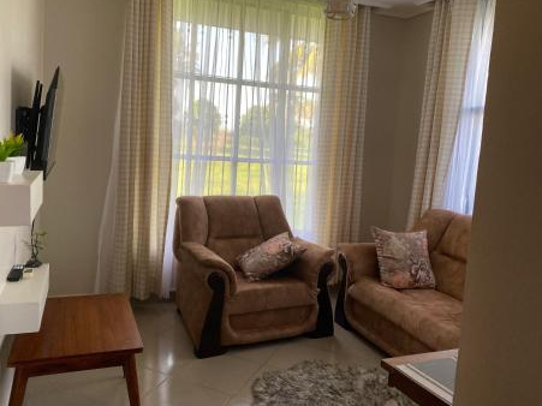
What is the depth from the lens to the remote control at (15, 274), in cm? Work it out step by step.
Opposite edges: (7, 275), (23, 275)
True size parallel to the image plane ~ 6.7 cm
Size in pixels = 23 - 7 = 16 px
Focal length ~ 440 px
Distance = focal length * true size / size in pixels = 440 * 6.7 / 16 = 184.2 cm
